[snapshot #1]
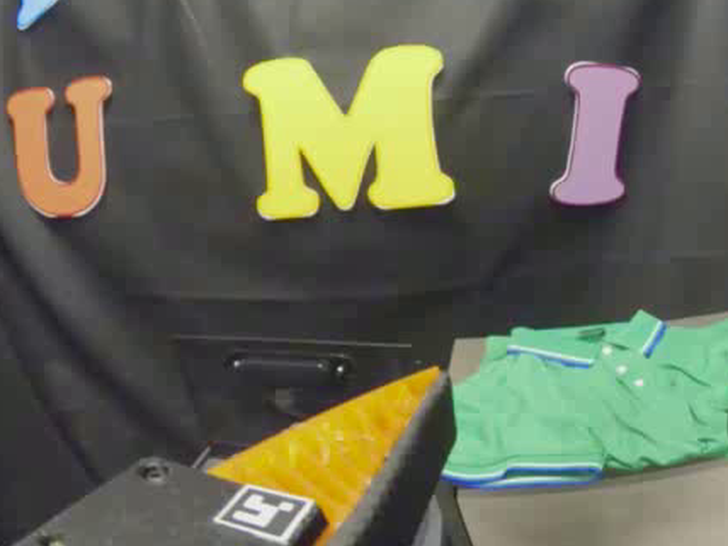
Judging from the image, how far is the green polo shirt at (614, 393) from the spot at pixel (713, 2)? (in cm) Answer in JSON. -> {"estimate_cm": 87.6}
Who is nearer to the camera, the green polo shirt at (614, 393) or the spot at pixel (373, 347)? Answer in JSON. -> {"estimate": "green polo shirt at (614, 393)"}
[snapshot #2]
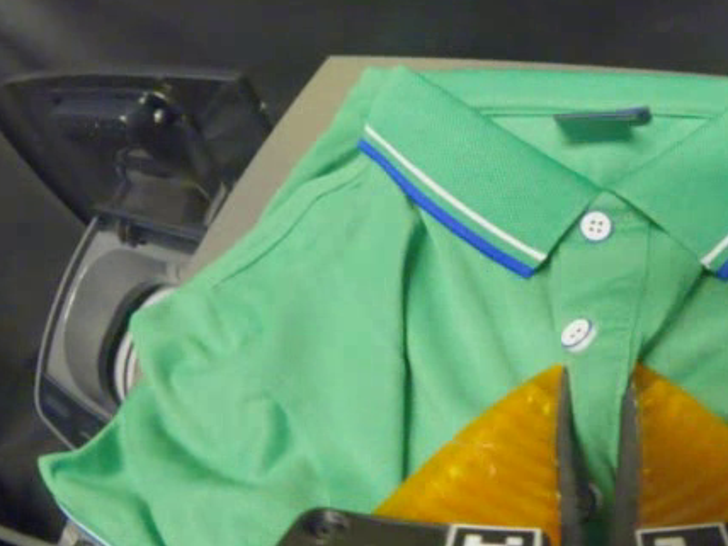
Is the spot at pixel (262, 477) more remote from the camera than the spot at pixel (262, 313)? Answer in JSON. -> {"estimate": false}
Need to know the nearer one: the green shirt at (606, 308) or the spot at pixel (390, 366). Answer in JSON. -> {"estimate": "green shirt at (606, 308)"}
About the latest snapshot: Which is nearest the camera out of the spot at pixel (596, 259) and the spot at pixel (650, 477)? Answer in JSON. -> {"estimate": "spot at pixel (650, 477)"}
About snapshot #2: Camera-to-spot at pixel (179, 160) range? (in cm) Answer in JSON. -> {"estimate_cm": 42.8}
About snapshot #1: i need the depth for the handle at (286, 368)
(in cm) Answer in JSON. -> {"estimate_cm": 75.5}
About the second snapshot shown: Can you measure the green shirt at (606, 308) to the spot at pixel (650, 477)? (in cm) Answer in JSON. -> {"estimate_cm": 6.0}
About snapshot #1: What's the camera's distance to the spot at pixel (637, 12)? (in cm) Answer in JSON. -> {"estimate_cm": 80.2}
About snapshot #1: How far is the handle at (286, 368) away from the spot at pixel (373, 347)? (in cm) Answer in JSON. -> {"estimate_cm": 13.3}
